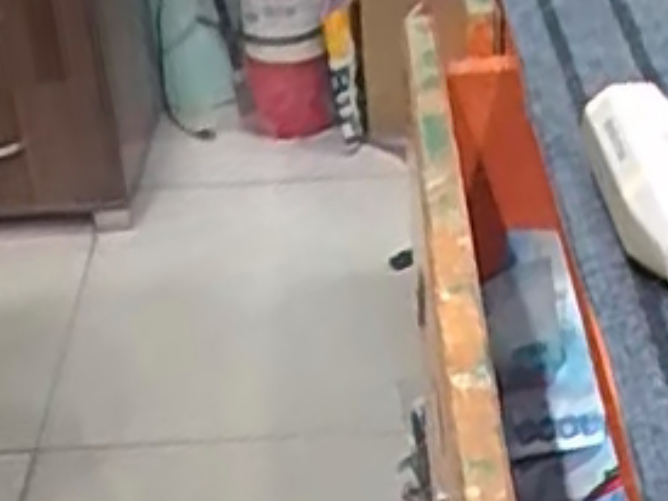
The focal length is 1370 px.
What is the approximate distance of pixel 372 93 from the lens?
229.9cm

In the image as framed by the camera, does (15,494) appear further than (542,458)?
Yes

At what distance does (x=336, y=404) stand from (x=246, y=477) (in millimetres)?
136

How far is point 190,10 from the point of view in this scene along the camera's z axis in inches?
92.76

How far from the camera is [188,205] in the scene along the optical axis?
2157 mm

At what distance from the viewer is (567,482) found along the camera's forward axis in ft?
2.137

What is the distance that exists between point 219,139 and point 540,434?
1.636 m

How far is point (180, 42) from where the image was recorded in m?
2.422

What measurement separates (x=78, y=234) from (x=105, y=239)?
0.046 m

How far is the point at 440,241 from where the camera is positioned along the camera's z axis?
0.525 m

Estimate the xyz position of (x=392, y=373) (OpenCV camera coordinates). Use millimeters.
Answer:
(68, 144, 1600)

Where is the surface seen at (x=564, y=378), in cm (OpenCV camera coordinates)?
(12.2, 6.7, 72.1)

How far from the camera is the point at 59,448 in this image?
5.560 ft

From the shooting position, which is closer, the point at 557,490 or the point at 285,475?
the point at 557,490

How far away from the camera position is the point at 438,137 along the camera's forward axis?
0.597 metres

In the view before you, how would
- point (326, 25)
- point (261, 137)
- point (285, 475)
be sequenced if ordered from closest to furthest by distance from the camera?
point (285, 475) → point (326, 25) → point (261, 137)

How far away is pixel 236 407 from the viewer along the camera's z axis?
1.680m

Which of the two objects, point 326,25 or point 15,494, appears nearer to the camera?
point 15,494

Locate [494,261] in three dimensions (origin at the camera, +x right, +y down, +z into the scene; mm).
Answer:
(90, 6, 763)

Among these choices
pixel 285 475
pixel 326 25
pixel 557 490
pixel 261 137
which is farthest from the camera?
pixel 261 137

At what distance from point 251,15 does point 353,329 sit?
0.686 metres

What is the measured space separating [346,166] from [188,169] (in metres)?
0.257

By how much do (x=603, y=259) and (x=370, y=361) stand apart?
111.7 centimetres
